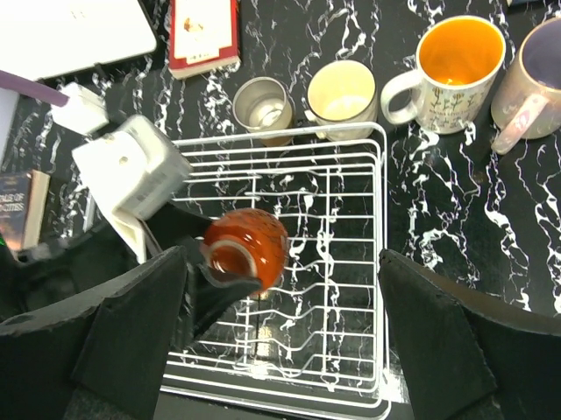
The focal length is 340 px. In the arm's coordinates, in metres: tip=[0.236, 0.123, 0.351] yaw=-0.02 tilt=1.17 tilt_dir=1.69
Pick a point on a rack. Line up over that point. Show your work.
Rack: pixel (299, 349)
Spot straight below the gripper: (363, 292)
Gap right in the image ≈ -0.090 m
Gap up in the image ≈ -0.075 m
Image right, in the arm's axes = (cos(yaw), sin(yaw)) = (cos(-0.02), sin(-0.02)) = (1.000, -0.020)
Image up, in the arm's axes = (-sin(yaw), cos(yaw)) = (0.020, 1.000)
Move = gap right × image right + gap up × image up = -0.090 × (1.000, -0.020) + (-0.075) × (0.020, 1.000) = (-0.091, -0.073) m
New position = tip + move = (0.236, 0.123) + (-0.091, -0.073) = (0.145, 0.050) m
Length of the move = √((-0.091)² + (-0.073)²) = 0.117 m
Already lined up (within 0.02 m)? 0.117 ≥ 0.02, so no
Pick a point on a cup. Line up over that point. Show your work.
Cup: pixel (460, 52)
Spot straight below the gripper: (363, 292)
Gap right in the image ≈ 0.144 m
Gap up in the image ≈ 0.274 m
Image right, in the arm's axes = (cos(yaw), sin(yaw)) = (cos(-0.02), sin(-0.02)) = (1.000, -0.020)
Image up, in the arm's axes = (-sin(yaw), cos(yaw)) = (0.020, 1.000)
Move = gap right × image right + gap up × image up = 0.144 × (1.000, -0.020) + 0.274 × (0.020, 1.000) = (0.149, 0.271) m
New position = tip + move = (0.236, 0.123) + (0.149, 0.271) = (0.385, 0.394) m
Length of the move = √(0.149² + 0.271²) = 0.309 m
Already lined up (within 0.02 m)? 0.309 ≥ 0.02, so no
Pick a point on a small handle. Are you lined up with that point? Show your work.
Small handle: pixel (310, 115)
Spot straight below the gripper: (363, 292)
Gap right in the image ≈ -0.046 m
Gap up in the image ≈ 0.227 m
Image right, in the arm's axes = (cos(yaw), sin(yaw)) = (cos(-0.02), sin(-0.02)) = (1.000, -0.020)
Image up, in the arm's axes = (-sin(yaw), cos(yaw)) = (0.020, 1.000)
Move = gap right × image right + gap up × image up = -0.046 × (1.000, -0.020) + 0.227 × (0.020, 1.000) = (-0.041, 0.228) m
New position = tip + move = (0.236, 0.123) + (-0.041, 0.228) = (0.195, 0.351) m
Length of the move = √((-0.041)² + 0.228²) = 0.232 m
Lined up (within 0.02 m)? 0.232 ≥ 0.02, so no
